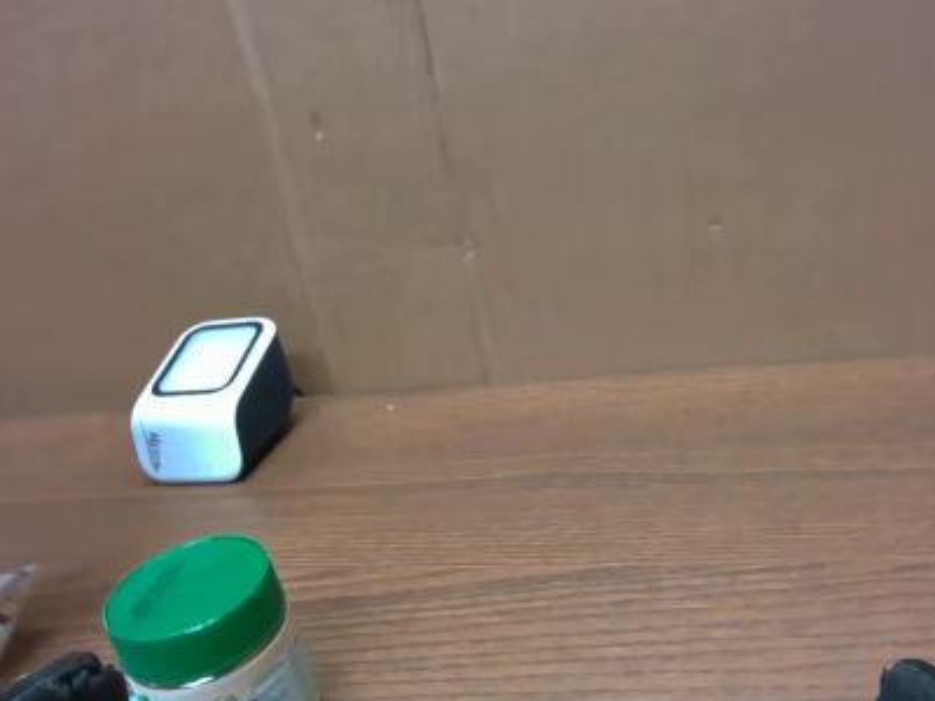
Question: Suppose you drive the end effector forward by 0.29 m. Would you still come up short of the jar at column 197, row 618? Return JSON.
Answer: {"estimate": false}

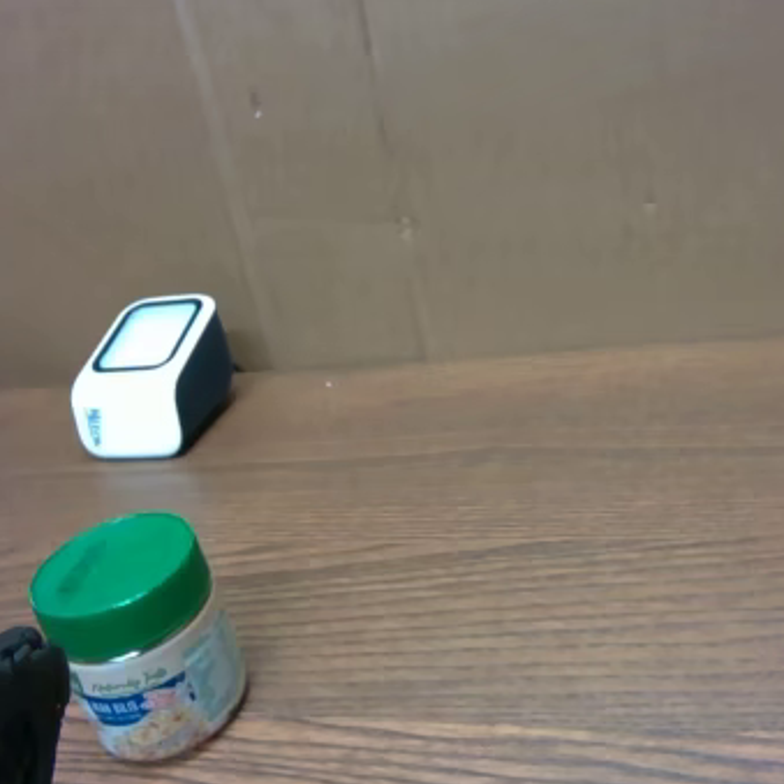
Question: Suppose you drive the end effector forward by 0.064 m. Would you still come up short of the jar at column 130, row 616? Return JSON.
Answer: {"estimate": true}

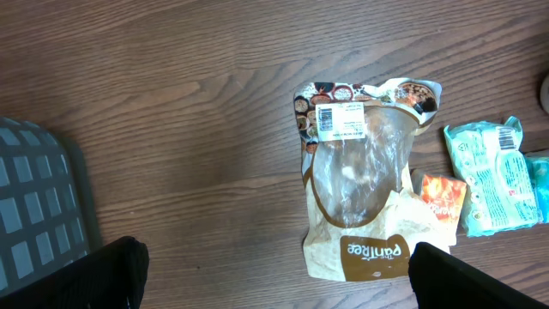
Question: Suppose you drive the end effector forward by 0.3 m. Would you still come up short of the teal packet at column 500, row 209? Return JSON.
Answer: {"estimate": false}

